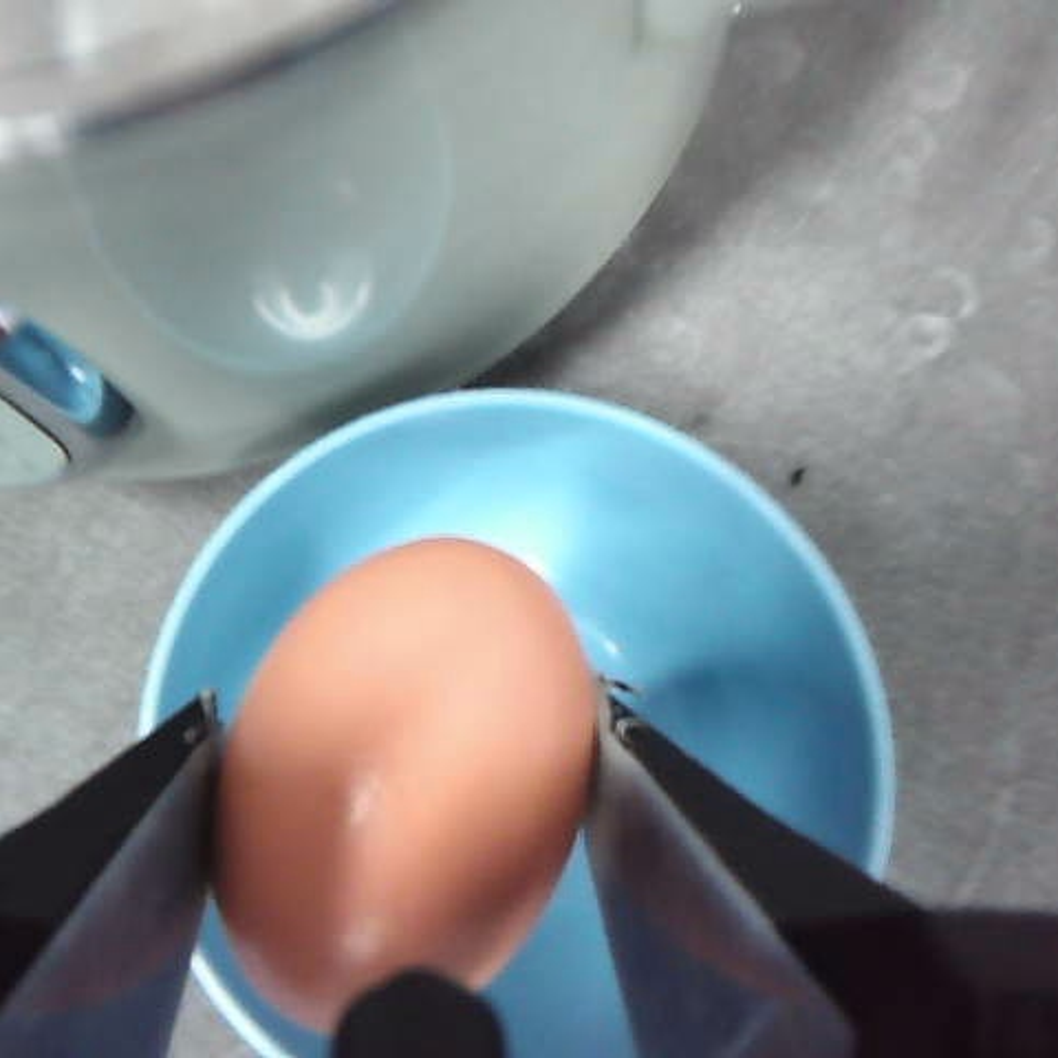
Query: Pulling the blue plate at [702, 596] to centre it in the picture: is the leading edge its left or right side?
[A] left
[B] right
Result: [A] left
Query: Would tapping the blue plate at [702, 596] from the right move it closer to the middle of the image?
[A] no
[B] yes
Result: [B] yes
